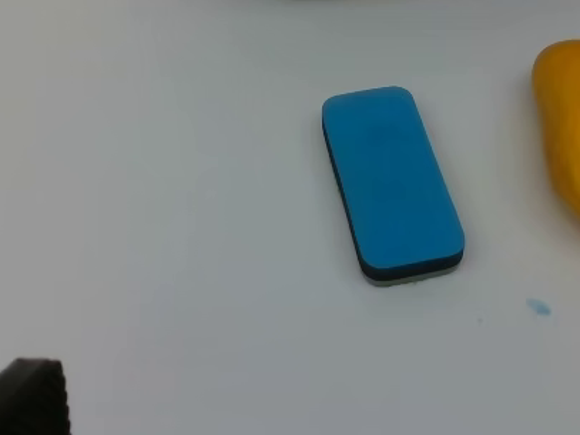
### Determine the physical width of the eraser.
~0.050 meters

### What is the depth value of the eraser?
~0.417 meters

